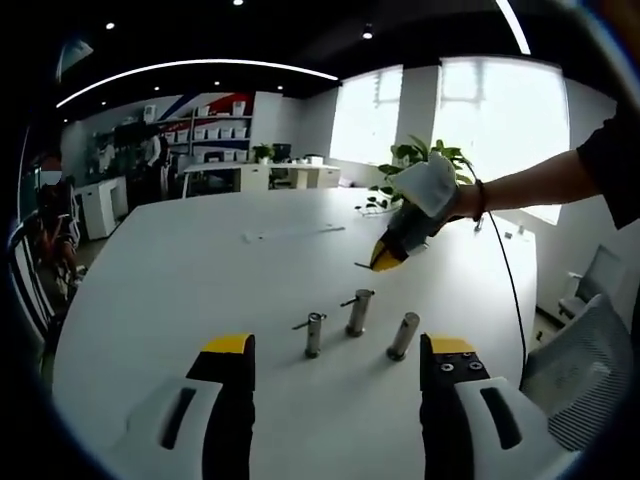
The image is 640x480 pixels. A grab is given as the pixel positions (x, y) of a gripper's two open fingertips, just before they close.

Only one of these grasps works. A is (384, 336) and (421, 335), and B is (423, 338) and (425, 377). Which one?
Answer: A

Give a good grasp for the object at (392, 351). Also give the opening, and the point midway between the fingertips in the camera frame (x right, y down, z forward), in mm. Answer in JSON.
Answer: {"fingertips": [[392, 328], [415, 344]], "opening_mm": 35, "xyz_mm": [82, 107, 219]}

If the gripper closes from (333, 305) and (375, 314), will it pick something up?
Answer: Yes

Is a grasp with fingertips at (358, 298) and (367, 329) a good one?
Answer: Yes

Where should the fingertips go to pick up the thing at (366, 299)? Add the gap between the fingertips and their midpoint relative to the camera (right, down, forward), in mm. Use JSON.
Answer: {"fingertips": [[348, 297], [365, 330]], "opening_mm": 62, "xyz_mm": [29, 86, 251]}

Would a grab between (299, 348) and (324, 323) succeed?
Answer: Yes

